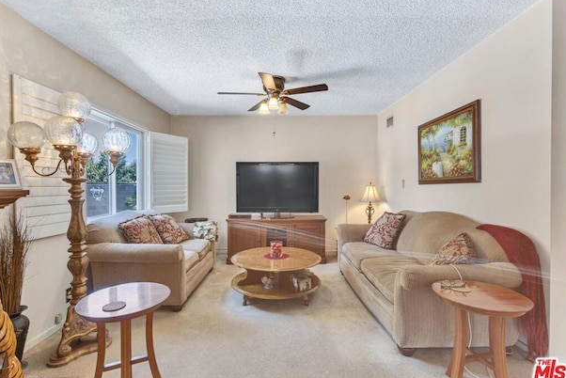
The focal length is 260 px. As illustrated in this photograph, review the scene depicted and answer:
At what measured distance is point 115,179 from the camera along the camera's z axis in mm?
3320

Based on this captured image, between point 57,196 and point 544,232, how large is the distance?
3740 millimetres

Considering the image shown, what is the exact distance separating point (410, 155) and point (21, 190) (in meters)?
3.88

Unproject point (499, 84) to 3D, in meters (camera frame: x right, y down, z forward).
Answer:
(1.76, -0.85, 2.13)

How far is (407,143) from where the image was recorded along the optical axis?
3.58 m

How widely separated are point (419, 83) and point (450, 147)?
102 centimetres

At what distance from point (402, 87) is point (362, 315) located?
277cm

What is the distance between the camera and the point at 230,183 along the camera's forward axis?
456cm

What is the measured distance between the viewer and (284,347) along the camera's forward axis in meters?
1.94

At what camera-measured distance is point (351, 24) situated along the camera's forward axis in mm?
2013

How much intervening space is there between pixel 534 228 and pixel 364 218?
281 centimetres

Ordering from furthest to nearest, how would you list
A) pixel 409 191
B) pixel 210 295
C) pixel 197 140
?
1. pixel 197 140
2. pixel 409 191
3. pixel 210 295

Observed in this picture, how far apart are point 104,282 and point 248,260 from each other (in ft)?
4.53

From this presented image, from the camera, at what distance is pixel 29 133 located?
1.57 metres

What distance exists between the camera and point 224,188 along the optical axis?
4.56 m

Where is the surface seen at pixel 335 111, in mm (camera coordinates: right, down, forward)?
(868, -1300, 4329)

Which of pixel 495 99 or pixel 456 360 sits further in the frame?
pixel 495 99

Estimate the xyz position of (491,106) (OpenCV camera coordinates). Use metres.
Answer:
(1.76, -0.70, 2.21)

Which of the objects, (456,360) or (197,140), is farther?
(197,140)

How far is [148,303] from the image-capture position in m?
1.37

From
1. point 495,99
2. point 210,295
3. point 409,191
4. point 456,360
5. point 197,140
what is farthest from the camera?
point 197,140

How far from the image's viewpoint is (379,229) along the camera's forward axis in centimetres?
328

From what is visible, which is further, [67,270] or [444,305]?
[67,270]
